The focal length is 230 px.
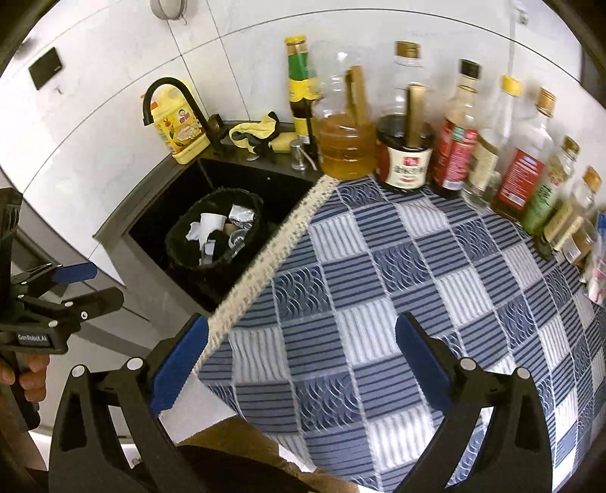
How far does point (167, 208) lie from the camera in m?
0.58

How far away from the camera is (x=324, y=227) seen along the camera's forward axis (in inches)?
12.71

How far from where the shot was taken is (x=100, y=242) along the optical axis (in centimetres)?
45.1

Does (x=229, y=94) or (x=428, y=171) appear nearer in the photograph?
(x=428, y=171)

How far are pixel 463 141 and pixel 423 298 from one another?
226mm

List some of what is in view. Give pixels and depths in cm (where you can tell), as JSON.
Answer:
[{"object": "trash", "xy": [216, 228]}, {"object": "bin", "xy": [182, 250]}, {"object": "cloth", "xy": [379, 284], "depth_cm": 26.3}, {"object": "sink", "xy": [159, 212], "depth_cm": 56.1}]

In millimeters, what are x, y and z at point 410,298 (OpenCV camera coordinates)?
(129, 54, 245)

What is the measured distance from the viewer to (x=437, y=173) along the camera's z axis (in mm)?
313

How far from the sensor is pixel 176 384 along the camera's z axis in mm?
75

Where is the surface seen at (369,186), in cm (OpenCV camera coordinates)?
(11.1, -10.4, 34.9)

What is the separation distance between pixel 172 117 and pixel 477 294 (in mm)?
750

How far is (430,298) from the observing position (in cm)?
23.9

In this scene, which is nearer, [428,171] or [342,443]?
[342,443]

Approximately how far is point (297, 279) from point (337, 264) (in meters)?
0.05

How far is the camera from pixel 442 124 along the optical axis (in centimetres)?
27.3

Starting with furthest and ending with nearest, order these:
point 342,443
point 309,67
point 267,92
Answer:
1. point 267,92
2. point 309,67
3. point 342,443

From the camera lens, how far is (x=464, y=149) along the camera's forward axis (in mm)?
250

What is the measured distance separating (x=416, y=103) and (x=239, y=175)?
422 mm
